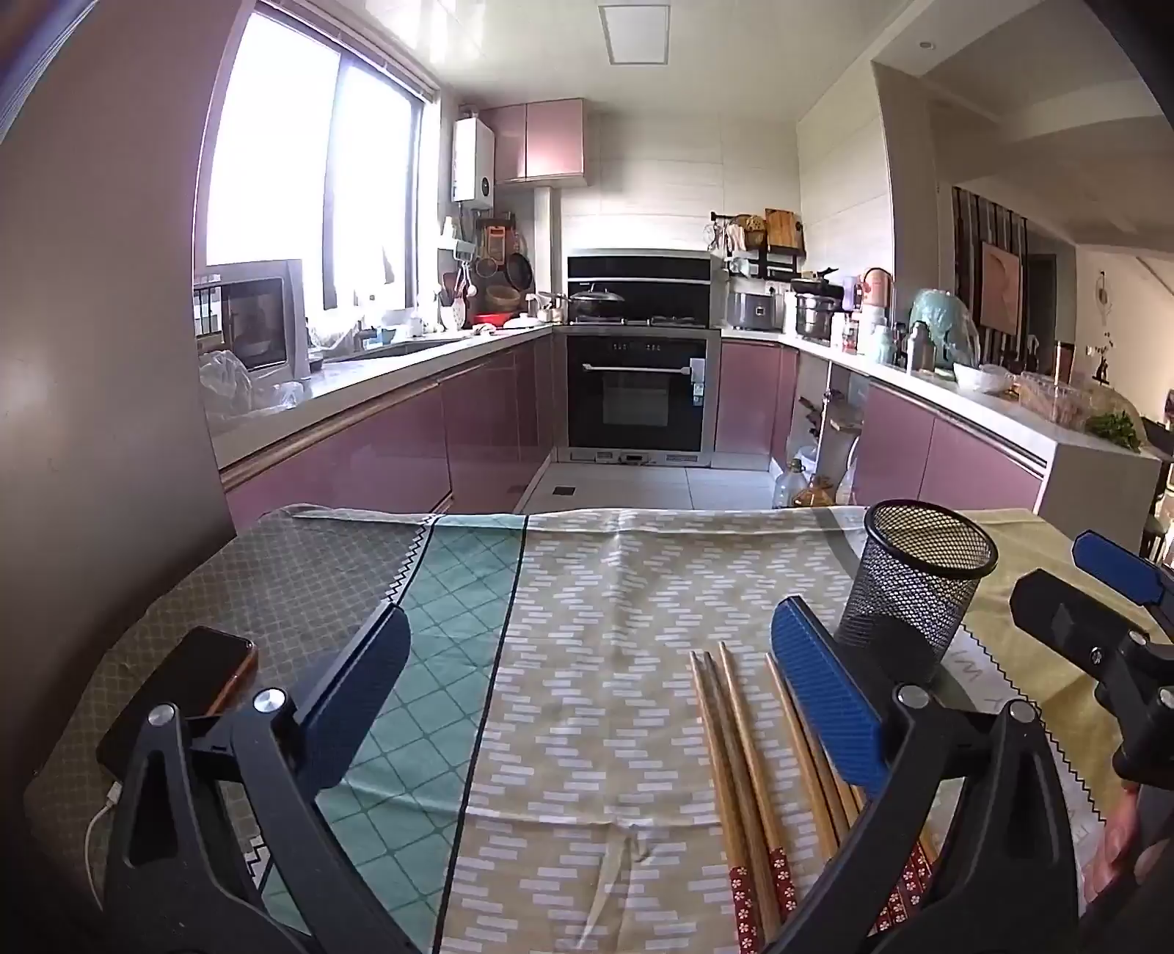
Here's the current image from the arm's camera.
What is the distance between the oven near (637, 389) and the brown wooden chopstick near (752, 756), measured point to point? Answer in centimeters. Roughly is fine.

233 cm

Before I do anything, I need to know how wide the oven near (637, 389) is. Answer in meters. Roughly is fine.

0.85 m

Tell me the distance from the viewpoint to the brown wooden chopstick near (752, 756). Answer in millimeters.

185 mm

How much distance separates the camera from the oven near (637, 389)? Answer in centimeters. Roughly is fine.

242 cm

